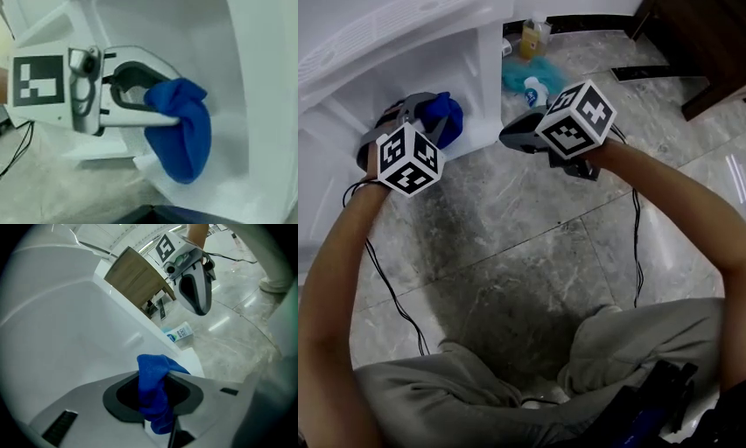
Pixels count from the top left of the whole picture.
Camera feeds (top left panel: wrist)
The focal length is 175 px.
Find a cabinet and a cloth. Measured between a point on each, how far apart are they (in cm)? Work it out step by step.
Cabinet: at (240, 2), depth: about 9.1 cm
Cloth: at (185, 134), depth: about 20.1 cm
Gap across the image: about 9.1 cm
Depth gap = 20.1 - 9.1 = 11.0 cm
Total distance = sqrt(gap across the image^2 + depth gap^2) = sqrt(9.1^2 + 11.0^2) = 14.3 cm
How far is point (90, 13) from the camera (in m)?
0.273
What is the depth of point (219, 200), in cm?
22.8
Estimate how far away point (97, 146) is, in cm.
46.2
